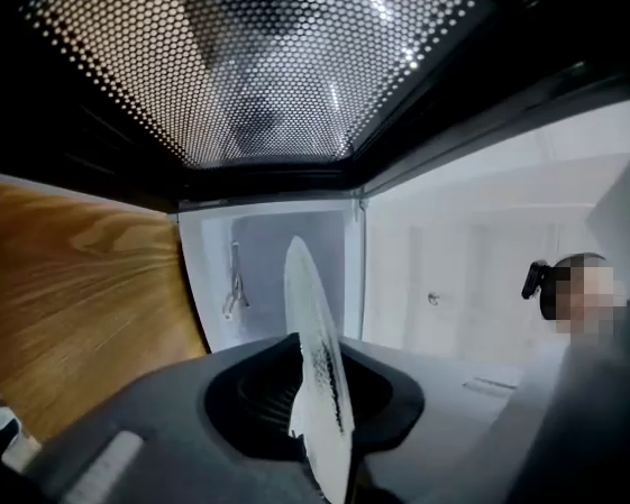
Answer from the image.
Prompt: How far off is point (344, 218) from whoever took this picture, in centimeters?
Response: I'd say 21.0 cm.

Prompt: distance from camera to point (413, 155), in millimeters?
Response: Close to 88 mm.

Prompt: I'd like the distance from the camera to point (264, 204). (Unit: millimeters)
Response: 173 mm from the camera.

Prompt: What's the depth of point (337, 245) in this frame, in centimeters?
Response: 22.0 cm or so.

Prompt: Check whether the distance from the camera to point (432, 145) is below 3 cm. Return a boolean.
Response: False

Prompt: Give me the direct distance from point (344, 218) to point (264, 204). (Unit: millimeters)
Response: My estimate is 99 mm.

